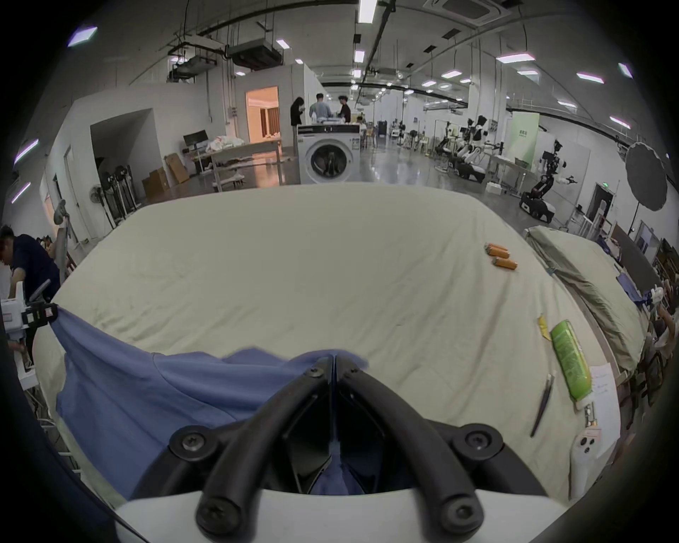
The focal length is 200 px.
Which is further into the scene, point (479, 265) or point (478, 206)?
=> point (478, 206)
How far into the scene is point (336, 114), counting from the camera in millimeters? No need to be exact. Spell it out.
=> four thousand sixty-two millimetres
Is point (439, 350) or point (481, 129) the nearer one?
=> point (439, 350)
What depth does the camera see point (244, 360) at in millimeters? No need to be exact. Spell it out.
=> two hundred forty-four millimetres
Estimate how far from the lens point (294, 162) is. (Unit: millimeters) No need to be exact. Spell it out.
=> four thousand three hundred forty-seven millimetres
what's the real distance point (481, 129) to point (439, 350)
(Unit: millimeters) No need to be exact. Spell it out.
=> four thousand nine hundred fifty-eight millimetres
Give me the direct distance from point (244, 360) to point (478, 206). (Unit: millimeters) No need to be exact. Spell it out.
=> nine hundred fifty-four millimetres
